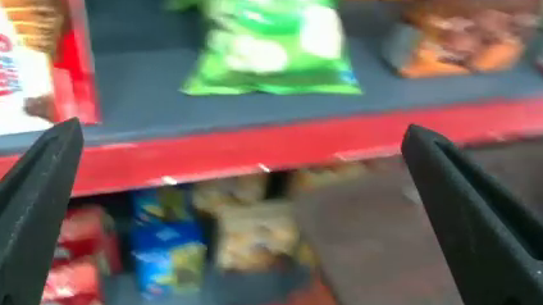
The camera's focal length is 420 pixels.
Operator: Depth of the wafer box near (x=0, y=26) from the viewer?
A. 108cm
B. 26cm
C. 222cm
D. 53cm
Robot: B
Operator: Can you tell how far the green chip bag near (x=275, y=7) is from the camera?
A. 18cm
B. 82cm
C. 38cm
Robot: C
Operator: Distance of the surface at (x=437, y=105) from the lens?
A. 79cm
B. 45cm
Robot: B
Operator: does the camera sit more than 30cm from the surface at (x=210, y=282)
A. No
B. Yes
Robot: B
Operator: Give the depth of the surface at (x=493, y=85) relative to the camera.
A. 120cm
B. 49cm
C. 32cm
D. 77cm
Robot: B
Operator: What's the distance from my viewpoint to the surface at (x=21, y=96)?
A. 30cm
B. 17cm
Robot: A
